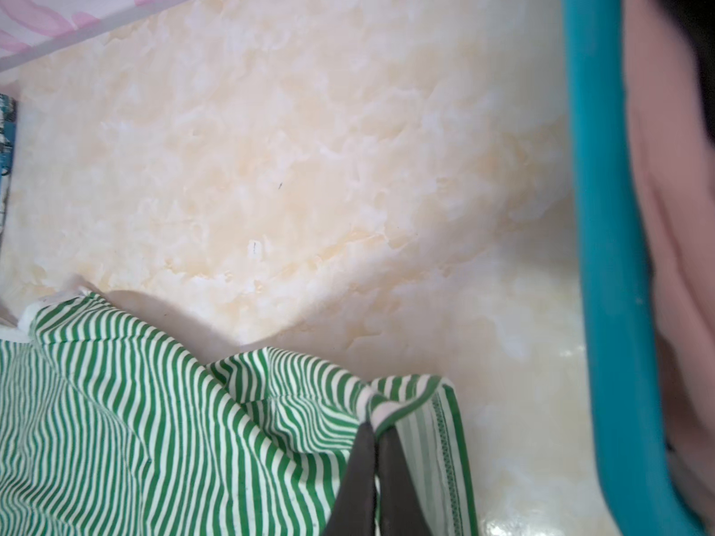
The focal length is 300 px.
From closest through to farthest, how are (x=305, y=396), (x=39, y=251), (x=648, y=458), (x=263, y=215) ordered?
(x=648, y=458), (x=305, y=396), (x=263, y=215), (x=39, y=251)

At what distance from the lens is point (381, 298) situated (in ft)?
0.643

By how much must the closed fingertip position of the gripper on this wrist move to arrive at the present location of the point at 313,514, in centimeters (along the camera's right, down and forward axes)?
(-3.2, 9.6, 9.7)

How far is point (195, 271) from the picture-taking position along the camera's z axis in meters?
0.252

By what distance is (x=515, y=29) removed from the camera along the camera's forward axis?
0.584 ft

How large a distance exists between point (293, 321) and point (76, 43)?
1.213ft

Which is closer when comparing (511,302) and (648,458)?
(648,458)

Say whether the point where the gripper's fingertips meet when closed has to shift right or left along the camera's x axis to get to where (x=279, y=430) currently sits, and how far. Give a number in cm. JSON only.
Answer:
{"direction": "left", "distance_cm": 5.7}

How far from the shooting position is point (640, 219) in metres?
0.066

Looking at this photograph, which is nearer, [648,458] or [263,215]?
[648,458]

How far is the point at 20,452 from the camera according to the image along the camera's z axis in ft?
1.011

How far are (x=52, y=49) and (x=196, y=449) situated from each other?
420 millimetres

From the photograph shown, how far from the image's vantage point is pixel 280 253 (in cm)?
22.5

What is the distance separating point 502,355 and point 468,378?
2.4 cm

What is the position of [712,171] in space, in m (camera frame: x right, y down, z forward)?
(0.074, -0.019, 0.058)

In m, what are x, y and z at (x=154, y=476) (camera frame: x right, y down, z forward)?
(-0.158, 0.154, 0.246)

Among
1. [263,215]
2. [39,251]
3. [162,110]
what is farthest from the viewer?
[39,251]

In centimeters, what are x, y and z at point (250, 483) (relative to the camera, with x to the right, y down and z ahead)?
(-7.3, 13.9, 21.2)

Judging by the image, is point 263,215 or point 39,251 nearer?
point 263,215

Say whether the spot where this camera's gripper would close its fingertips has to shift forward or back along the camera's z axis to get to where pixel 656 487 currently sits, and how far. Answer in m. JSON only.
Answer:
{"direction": "back", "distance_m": 0.030}

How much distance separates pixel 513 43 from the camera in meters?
0.178

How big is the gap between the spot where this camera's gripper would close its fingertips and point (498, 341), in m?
0.109

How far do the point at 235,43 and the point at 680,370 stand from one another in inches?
12.71

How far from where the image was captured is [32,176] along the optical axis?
33.8cm

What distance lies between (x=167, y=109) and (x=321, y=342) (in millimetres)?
239

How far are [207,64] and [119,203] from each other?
0.142 m

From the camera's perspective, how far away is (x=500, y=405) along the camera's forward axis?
16.7cm
